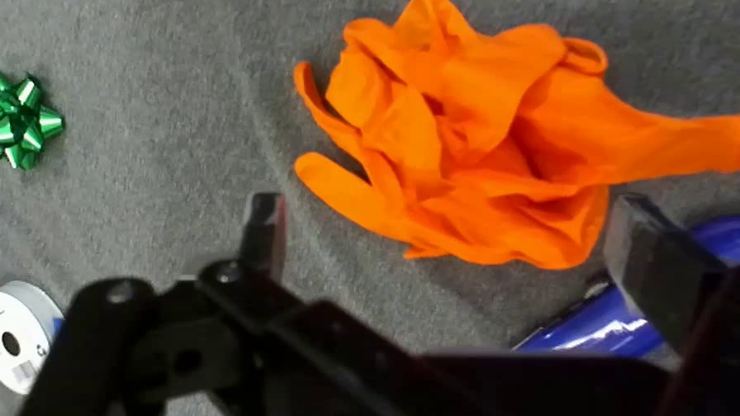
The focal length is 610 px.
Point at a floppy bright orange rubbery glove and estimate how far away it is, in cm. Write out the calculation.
Position in the image: (486, 126)
Opposite edges: (502, 263), (564, 38)
Span in pixels = √((564 − 502)² + (263 − 38)²) = 233 px
Real span ≈ 9.4 cm
Depth = focal length × real span / span in pixels = 610 × 9.4 / 233 = 24.6 cm
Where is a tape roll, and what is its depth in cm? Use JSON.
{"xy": [16, 310], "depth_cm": 44.5}
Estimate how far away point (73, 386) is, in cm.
8.4
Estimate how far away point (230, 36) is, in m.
0.327
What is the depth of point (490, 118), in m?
0.231
